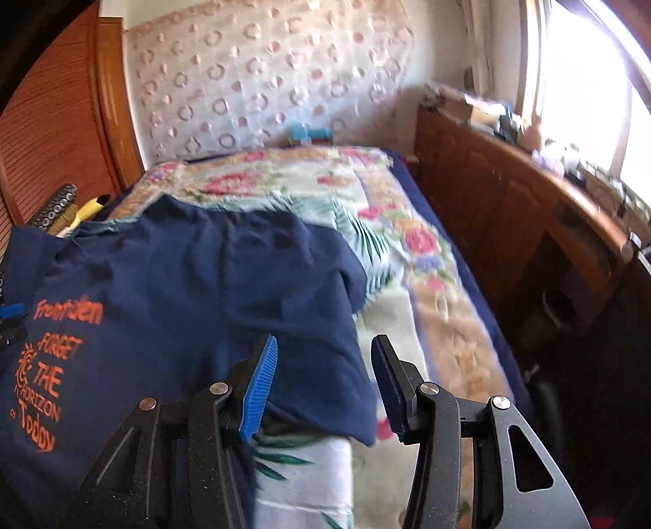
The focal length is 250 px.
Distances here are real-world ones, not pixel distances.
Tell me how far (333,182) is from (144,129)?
1887 mm

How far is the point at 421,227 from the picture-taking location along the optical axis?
2.546 ft

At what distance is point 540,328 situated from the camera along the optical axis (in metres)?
0.824

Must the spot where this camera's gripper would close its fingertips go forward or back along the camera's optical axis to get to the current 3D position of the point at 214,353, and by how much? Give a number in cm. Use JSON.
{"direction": "forward", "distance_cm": 7.3}

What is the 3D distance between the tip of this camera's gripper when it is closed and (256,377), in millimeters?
52

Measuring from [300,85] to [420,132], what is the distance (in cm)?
98.6

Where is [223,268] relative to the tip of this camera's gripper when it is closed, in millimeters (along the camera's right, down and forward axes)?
(-115, -48, 138)

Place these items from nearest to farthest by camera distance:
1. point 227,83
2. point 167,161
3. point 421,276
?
1. point 421,276
2. point 227,83
3. point 167,161

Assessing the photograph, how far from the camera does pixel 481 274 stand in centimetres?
119.7

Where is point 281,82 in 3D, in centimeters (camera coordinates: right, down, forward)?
(-32.5, -145.4, 144.5)

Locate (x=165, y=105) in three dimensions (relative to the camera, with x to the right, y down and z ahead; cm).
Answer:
(-129.7, -140.1, 137.8)

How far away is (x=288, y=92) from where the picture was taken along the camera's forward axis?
1.517 meters

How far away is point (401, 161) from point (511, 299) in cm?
91.7

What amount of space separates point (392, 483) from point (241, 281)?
0.815 feet

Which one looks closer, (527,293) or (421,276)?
(421,276)

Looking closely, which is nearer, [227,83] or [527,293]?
[527,293]

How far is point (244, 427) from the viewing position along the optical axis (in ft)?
0.203

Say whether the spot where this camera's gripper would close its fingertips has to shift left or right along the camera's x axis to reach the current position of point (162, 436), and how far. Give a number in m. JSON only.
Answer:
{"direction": "left", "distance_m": 0.051}

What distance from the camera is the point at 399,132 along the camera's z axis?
176.7cm

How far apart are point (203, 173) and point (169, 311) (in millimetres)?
1168

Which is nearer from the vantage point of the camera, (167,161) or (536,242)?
(536,242)

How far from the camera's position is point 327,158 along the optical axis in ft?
3.891

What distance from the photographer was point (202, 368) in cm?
19.2

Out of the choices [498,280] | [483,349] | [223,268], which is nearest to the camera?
[223,268]

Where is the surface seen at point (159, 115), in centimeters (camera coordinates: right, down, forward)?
(-137.4, -134.9, 142.4)

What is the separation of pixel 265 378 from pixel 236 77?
208.0 centimetres

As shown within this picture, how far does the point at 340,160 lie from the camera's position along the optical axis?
1.171m
